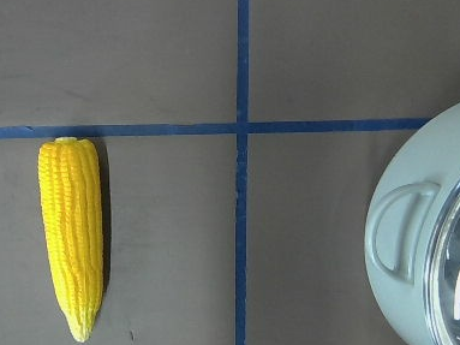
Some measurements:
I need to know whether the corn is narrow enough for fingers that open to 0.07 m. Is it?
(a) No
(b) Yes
(b)
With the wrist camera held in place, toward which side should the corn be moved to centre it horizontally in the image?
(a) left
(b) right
(b)
